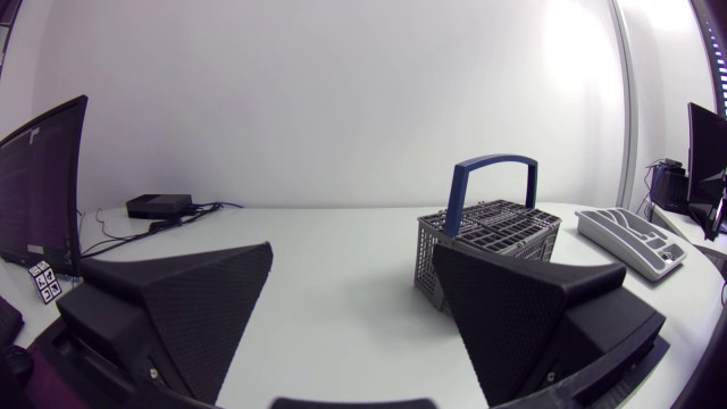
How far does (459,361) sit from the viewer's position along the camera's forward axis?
0.23 meters

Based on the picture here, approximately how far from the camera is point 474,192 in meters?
0.82

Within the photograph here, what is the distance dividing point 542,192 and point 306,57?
1.00 meters

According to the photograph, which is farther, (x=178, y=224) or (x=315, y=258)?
(x=178, y=224)

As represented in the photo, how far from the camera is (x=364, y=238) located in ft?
1.93

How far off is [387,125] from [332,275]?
1.634ft

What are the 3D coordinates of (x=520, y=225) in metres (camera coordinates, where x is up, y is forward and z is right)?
(-0.059, 0.320, 0.249)

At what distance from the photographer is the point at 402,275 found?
0.42 m

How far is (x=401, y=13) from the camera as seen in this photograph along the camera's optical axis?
675 mm

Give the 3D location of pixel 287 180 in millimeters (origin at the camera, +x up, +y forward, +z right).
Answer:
(17, 794, -204)

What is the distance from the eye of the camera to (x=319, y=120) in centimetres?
75.5

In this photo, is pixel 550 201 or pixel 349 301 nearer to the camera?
pixel 349 301

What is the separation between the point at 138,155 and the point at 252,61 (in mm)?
598

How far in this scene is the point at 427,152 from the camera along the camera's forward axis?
78.6 centimetres

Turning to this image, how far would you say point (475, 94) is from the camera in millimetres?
743

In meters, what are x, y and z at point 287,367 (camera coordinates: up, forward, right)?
(-0.203, 0.228, -0.072)

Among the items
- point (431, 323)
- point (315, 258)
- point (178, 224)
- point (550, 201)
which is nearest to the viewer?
point (431, 323)

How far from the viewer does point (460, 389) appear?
0.611ft

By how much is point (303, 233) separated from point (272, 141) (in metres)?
0.32

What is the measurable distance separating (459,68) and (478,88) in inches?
3.62

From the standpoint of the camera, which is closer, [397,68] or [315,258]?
[315,258]

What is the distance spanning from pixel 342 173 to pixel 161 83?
0.75m

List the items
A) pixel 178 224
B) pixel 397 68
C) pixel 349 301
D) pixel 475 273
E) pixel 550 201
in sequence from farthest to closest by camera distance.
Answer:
1. pixel 550 201
2. pixel 397 68
3. pixel 178 224
4. pixel 349 301
5. pixel 475 273
